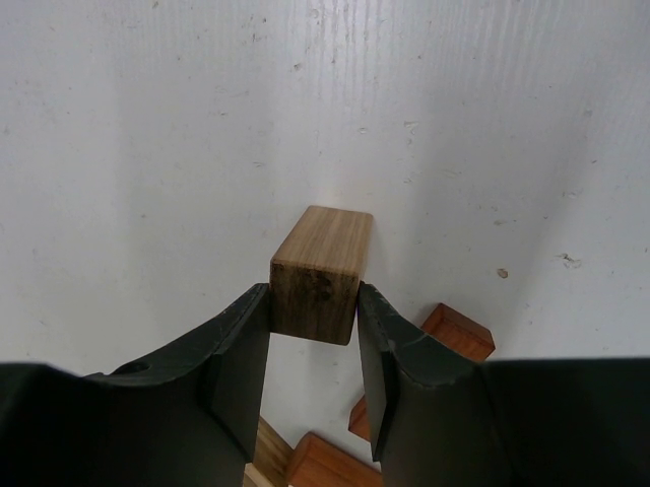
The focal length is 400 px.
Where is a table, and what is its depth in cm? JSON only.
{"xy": [152, 132], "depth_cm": 18.4}
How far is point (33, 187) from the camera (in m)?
0.21
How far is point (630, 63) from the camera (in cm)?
13.9
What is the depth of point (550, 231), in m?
0.17
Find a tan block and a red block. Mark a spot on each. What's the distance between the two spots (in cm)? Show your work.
Tan block: at (317, 274), depth ≈ 13.0 cm
Red block: at (462, 333), depth ≈ 18.0 cm
Difference in the image plane ≈ 7.1 cm
Depth difference = 18.0 − 13.0 = 5.0 cm
Total distance = √(difference in the image plane² + depth difference²) = √(7.1² + 5.0²) = 8.7 cm
